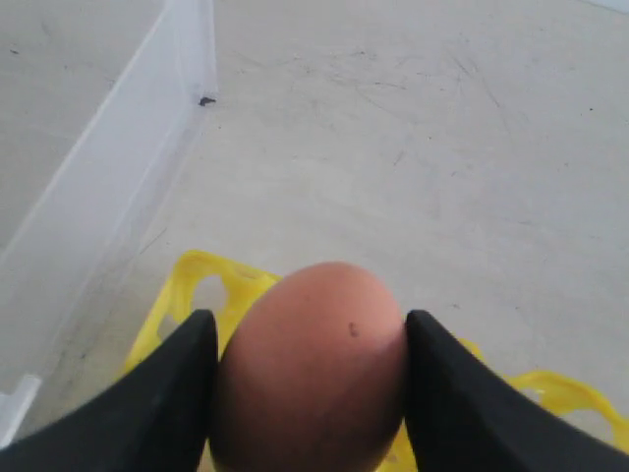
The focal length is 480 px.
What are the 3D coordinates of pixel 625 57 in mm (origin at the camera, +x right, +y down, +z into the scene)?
(212, -108, 332)

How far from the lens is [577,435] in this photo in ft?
0.230

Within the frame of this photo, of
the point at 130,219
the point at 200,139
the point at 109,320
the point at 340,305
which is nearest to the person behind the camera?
the point at 340,305

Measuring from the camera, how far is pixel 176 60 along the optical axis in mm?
236

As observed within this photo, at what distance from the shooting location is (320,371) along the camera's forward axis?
0.093m

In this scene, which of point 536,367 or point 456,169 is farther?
point 456,169

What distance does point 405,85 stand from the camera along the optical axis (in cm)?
28.8

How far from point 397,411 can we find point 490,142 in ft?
0.690

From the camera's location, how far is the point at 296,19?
0.302m

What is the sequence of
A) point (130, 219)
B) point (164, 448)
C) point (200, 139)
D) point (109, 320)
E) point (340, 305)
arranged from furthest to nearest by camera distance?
point (200, 139)
point (130, 219)
point (109, 320)
point (340, 305)
point (164, 448)

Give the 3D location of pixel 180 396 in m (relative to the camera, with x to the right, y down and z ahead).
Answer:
(-0.024, 0.033, 0.088)

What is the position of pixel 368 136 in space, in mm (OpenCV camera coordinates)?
(30, -43, 264)

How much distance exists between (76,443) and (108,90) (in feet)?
0.727

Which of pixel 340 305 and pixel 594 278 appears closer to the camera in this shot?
pixel 340 305

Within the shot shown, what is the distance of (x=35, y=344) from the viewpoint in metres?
0.186

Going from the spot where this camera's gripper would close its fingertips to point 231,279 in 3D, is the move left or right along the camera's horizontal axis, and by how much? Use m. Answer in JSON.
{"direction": "left", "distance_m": 0.031}

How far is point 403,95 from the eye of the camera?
283 mm

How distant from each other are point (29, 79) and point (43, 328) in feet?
0.436

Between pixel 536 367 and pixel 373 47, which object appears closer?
pixel 536 367

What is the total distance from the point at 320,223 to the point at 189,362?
5.70 inches

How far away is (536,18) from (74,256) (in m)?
0.326

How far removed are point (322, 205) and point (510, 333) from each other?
104 millimetres

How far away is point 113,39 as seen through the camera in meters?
0.269

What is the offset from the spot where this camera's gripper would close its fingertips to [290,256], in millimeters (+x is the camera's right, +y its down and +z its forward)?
(-10, -13, 102)

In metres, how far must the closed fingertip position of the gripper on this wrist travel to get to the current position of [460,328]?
0.119

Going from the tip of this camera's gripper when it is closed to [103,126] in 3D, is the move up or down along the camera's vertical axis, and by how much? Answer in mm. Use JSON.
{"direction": "up", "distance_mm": 68}

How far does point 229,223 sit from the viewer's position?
0.739 feet
